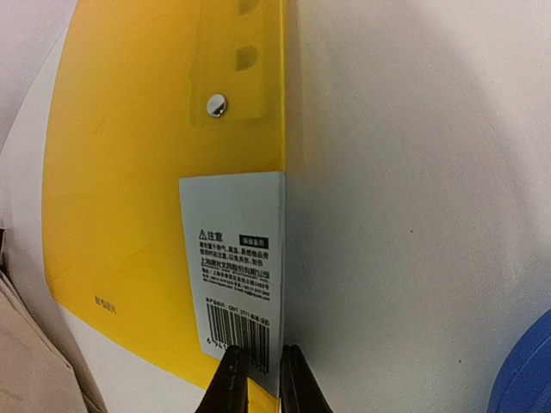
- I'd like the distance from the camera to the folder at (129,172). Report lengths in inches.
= 5.5
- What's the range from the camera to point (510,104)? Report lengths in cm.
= 6.3
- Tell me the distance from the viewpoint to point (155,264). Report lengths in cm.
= 13.0
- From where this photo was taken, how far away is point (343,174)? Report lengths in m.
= 0.089
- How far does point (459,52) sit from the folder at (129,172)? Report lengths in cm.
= 15.1
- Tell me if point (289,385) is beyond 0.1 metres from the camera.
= No.
